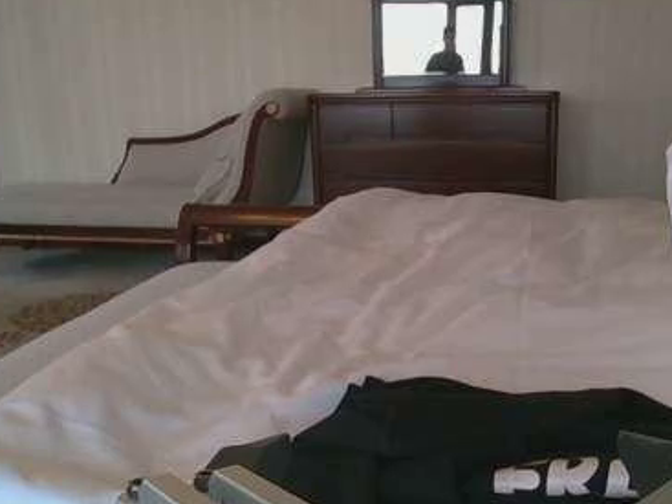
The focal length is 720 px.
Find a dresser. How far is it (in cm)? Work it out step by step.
Location: (423, 140)
Endpoints: (314, 147), (555, 141)
Span in the image = √((555 − 314)² + (147 − 141)²) = 241 px
Real span ≈ 111.2 cm
Depth = focal length × real span / span in the image = 720 × 111.2 / 241 = 332.2 cm
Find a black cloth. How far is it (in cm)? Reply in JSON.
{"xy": [423, 442], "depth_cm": 51.1}
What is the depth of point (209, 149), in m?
3.788
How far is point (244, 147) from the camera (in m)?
3.162
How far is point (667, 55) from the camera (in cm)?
347.3
